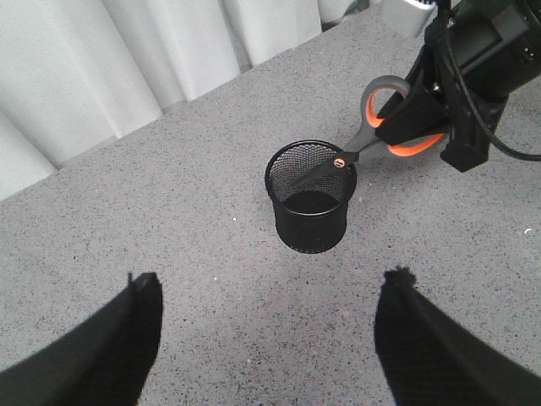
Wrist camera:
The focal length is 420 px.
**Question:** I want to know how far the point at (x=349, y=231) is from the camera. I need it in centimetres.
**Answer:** About 47.3 centimetres from the camera.

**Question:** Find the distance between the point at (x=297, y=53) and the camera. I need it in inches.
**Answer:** I'd estimate 25.1 inches.

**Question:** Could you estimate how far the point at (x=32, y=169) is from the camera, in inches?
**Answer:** Looks like 20.9 inches.

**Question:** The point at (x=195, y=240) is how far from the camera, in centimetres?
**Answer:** 48.3 centimetres.

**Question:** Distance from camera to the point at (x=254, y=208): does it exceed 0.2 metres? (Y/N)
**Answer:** Y

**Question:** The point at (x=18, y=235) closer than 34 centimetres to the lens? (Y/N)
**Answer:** N

